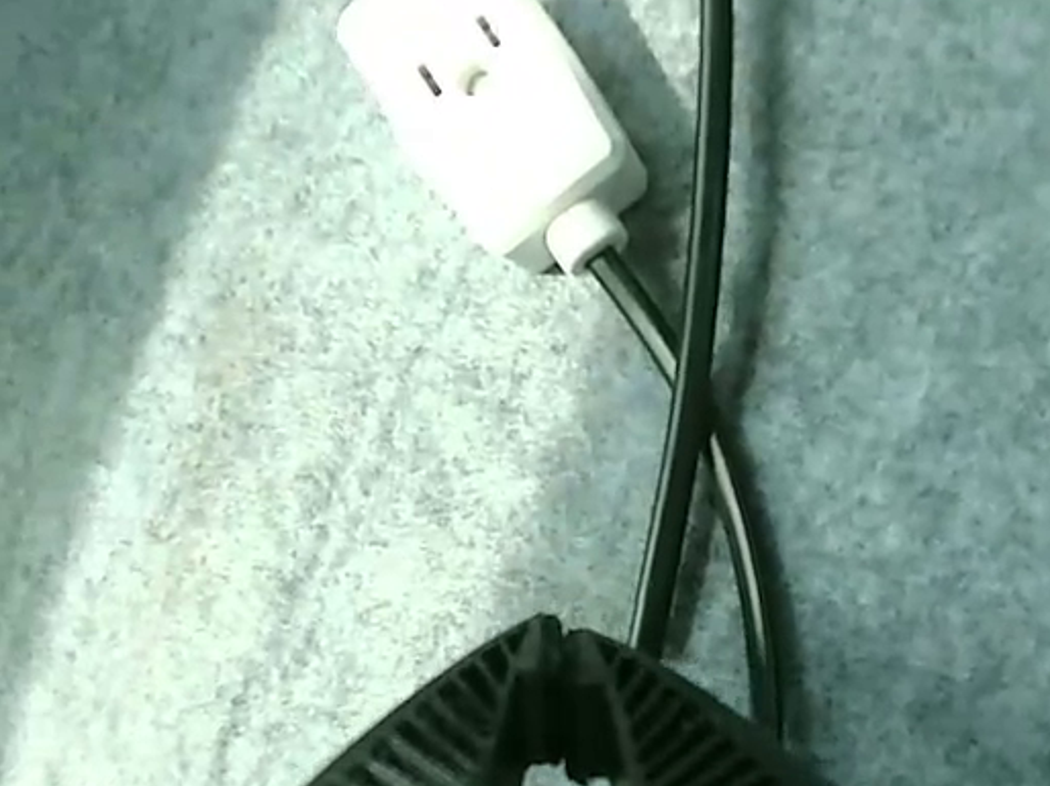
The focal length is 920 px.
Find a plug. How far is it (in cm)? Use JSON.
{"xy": [489, 99], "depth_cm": 14.4}
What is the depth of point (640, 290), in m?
0.147
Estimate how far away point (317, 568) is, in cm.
17.3
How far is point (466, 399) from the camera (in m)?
0.168
